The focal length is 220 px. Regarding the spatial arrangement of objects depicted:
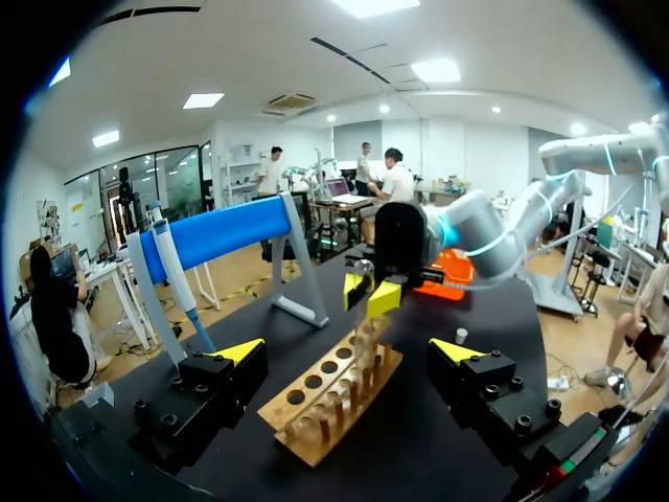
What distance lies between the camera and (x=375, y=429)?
0.240m

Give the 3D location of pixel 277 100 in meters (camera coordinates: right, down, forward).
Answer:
(-1.256, -2.961, 3.153)

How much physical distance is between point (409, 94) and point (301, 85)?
1824 mm

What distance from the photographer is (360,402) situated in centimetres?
27.0

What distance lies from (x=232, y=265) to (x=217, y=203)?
2320mm

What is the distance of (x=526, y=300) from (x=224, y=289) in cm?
247.9

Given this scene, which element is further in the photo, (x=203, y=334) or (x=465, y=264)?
(x=465, y=264)

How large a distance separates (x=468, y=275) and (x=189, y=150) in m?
6.242

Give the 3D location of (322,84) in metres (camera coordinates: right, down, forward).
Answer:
(-0.378, -2.870, 2.725)

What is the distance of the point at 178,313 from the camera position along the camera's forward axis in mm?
1676

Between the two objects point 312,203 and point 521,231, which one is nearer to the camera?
point 521,231

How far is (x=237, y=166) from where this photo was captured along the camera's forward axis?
4049 mm

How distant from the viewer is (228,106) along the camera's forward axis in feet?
9.592

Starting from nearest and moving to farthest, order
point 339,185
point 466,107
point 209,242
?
point 209,242
point 339,185
point 466,107

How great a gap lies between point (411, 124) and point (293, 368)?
19.078 ft

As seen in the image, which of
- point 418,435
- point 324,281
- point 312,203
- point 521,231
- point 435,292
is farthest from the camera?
point 312,203

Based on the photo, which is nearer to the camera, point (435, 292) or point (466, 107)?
point (435, 292)

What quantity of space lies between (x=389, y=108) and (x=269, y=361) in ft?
16.449

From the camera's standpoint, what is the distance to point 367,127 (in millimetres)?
5275

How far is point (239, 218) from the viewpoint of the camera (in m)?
0.318

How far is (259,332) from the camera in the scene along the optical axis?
43.5 cm

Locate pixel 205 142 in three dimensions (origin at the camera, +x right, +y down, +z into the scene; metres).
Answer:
(-3.313, -2.814, 3.908)

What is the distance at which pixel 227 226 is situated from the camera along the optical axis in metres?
0.301
